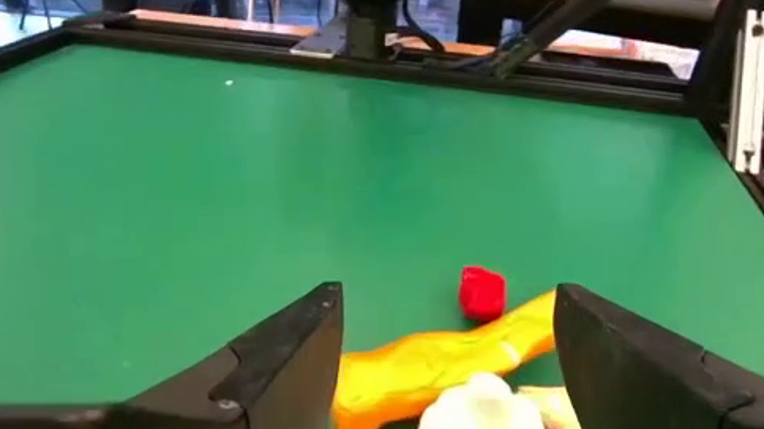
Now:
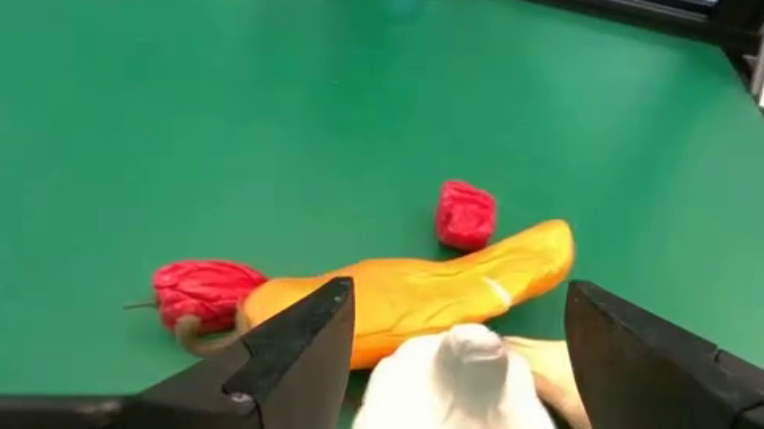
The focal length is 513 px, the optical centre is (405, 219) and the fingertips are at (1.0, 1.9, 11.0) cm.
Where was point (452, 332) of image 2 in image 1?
[472, 379]
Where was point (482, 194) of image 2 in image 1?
[494, 275]
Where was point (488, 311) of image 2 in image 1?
[504, 367]
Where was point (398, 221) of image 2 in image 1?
[426, 302]
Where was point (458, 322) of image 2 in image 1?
[477, 373]
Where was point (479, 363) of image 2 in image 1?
[491, 400]
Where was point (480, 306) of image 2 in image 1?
[497, 364]
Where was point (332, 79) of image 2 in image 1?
[364, 186]
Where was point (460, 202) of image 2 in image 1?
[476, 282]
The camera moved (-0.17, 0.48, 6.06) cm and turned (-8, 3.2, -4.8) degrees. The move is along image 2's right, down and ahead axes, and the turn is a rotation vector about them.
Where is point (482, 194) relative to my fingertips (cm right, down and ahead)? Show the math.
Match in image 1: (494, 275)
Lens distortion: small
Without the rotation = (494, 275) rotated by (8, -3.2, 4.8) degrees = (462, 209)
Parallax in x = 462 − 482 = -20 px
Pixels from centre = 462 − 405 = 57 px
Depth = (focal length × move right − pixels from centre × move ahead) / parallax = (513 × (-0.17) − 57 × 6.06) / (-20) = (-87.21 − 345.42) / (-20) = -432.63 / (-20) = 21.6 cm
Right of the camera = (x − centre x) × depth / focal length = (482 − 405) × 21.6 / 513 = 3.2 cm
Down from the camera = (y − centre y) × depth / focal length = (194 − 219) × 21.6 / 513 = -1.1 cm
Offset = (right, down, depth) − fingertips = (3.2, -1.1, 21.6) − (1.0, 1.9, 11.0) = (2.2, -3.0, 10.6) cm
Would the fingertips close on that exact spot? no
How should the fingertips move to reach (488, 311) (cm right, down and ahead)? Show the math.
Match in image 1: (504, 367)
Lens distortion: small
Without the rotation = (504, 367) rotated by (8, -3.2, 4.8) degrees = (463, 297)
Parallax in x = 463 − 488 = -25 px
Pixels from centre = 463 − 405 = 58 px
Depth = (focal length × move right − pixels from centre × move ahead) / parallax = (513 × (-0.17) − 58 × 6.06) / (-25) = (-87.21 − 351.48) / (-25) = -438.69 / (-25) = 17.5 cm
Right of the camera = (x − centre x) × depth / focal length = (488 − 405) × 17.5 / 513 = 2.8 cm
Down from the camera = (y − centre y) × depth / focal length = (311 − 219) × 17.5 / 513 = 3.1 cm
Offset = (right, down, depth) − fingertips = (2.8, 3.1, 17.5) − (1.0, 1.9, 11.0) = (1.8, 1.2, 6.5) cm
Would the fingertips close on that exact spot? no
